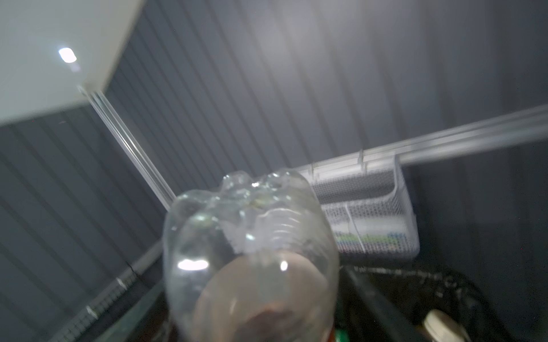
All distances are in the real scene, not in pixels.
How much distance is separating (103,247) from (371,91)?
2.902 feet

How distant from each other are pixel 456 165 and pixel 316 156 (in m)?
0.222

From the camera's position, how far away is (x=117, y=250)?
2.232 feet

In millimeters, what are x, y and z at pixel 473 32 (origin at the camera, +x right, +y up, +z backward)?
(251, 151, -229)

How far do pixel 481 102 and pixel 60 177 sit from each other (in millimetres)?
1022

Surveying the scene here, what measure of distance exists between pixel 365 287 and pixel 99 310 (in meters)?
0.864

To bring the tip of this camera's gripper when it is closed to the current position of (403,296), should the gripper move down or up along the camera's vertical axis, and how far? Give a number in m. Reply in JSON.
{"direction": "down", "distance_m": 0.112}

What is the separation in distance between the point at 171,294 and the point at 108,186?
2.619 ft

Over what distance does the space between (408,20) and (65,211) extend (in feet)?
3.113

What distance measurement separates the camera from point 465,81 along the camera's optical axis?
25.2 cm

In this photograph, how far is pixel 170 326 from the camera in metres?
0.080

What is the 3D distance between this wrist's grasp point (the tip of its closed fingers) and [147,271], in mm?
837

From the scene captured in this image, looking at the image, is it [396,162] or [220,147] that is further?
[220,147]

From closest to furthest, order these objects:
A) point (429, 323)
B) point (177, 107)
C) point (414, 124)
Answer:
point (429, 323)
point (414, 124)
point (177, 107)

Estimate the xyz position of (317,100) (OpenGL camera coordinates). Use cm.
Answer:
(9.8, 11.5, -35.3)

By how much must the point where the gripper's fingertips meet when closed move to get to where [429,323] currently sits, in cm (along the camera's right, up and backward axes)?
(19.1, -11.8, -12.5)

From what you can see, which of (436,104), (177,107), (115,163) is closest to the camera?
(436,104)

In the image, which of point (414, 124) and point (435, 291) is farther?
point (414, 124)

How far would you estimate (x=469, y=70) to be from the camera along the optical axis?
0.245 metres

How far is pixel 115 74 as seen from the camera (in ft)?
1.993

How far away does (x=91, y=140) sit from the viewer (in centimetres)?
69.6

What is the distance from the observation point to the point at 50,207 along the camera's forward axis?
587 mm

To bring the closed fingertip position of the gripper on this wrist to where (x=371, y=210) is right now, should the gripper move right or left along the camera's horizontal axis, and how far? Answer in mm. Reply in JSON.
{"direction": "right", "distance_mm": 183}

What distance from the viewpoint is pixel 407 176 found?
1.125ft

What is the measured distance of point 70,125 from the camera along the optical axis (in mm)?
663

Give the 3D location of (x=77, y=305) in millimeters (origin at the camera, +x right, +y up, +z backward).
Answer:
(-569, -399, -583)

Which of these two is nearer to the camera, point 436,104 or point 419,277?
point 419,277
